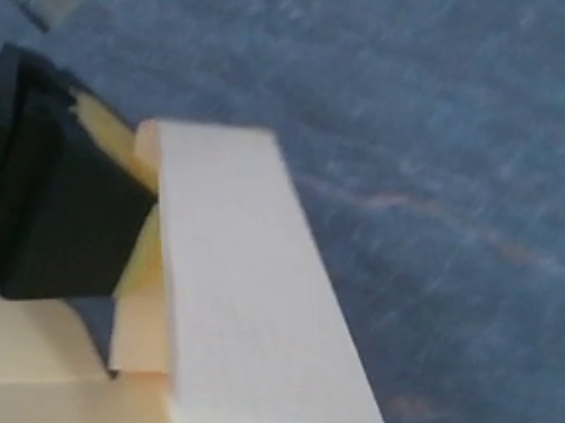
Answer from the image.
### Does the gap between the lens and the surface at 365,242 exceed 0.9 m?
no

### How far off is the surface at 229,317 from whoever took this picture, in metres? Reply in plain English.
Somewhere near 0.149 m.

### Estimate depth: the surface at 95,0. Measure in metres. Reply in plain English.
I'd estimate 0.483 m.

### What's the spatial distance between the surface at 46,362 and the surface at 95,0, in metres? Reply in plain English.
~0.278 m

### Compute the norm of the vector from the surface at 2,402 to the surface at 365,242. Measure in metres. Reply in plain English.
About 0.174 m apart.

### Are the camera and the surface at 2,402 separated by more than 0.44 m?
no

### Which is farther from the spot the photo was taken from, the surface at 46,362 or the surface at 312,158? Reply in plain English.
I think the surface at 312,158.

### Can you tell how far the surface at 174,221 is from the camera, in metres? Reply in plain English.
Roughly 0.180 m.

